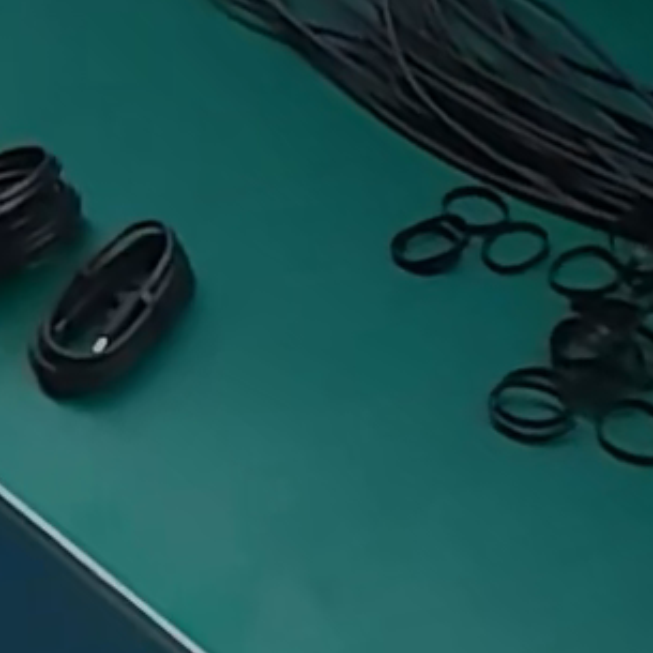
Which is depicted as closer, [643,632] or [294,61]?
[643,632]

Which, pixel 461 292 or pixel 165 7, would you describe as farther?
pixel 165 7

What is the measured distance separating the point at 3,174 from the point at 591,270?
0.231 m

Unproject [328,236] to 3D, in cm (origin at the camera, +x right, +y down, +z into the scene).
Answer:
(0.1, -3.6, 50.8)

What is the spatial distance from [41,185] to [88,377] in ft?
0.274

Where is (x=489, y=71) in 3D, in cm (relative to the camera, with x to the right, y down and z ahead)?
(7.1, -11.1, 54.7)

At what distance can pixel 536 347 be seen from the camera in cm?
45.4

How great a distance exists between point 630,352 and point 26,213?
0.232 meters

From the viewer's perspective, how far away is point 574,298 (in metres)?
0.471

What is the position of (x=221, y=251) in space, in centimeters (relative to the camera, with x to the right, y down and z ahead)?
(-4.2, -3.0, 51.3)

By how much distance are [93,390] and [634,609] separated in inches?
7.97

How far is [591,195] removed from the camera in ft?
1.623

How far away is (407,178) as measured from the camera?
20.51 inches

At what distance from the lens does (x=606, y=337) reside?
17.66 inches

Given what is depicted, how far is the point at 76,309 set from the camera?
1.564 ft

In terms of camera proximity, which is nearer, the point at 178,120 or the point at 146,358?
the point at 146,358

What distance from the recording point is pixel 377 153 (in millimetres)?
537

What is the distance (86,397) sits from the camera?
46.8cm

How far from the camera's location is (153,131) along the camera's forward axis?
588 millimetres

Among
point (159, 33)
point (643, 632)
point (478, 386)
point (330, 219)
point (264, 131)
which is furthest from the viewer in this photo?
point (159, 33)

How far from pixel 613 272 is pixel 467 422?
8.6 cm

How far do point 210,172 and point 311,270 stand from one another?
87 millimetres

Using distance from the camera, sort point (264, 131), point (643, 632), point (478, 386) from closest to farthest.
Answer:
point (643, 632) → point (478, 386) → point (264, 131)
